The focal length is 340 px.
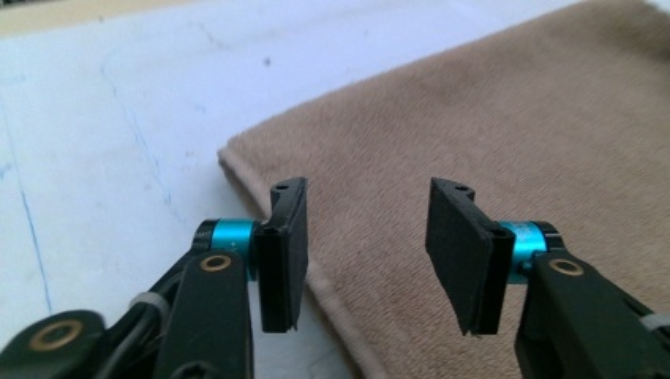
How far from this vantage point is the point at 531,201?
0.596 ft

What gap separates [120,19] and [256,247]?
0.247 meters

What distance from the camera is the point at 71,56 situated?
21.1 cm

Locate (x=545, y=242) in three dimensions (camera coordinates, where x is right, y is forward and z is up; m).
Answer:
(0.049, 0.079, -0.012)

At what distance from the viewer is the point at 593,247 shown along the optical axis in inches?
6.66

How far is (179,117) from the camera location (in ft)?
0.627

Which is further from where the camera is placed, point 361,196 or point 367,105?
point 367,105

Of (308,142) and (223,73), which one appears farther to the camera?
(223,73)

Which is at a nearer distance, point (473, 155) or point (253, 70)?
point (473, 155)

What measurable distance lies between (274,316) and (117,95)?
0.599ft

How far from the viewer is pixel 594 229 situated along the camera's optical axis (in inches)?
6.92

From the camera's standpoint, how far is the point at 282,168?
17.0 cm

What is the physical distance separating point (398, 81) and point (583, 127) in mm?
128

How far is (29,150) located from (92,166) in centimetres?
3.3

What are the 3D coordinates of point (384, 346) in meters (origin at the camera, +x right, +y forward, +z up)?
(0.016, 0.112, -0.051)

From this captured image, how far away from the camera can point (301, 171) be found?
0.172 meters

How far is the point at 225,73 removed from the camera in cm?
21.7
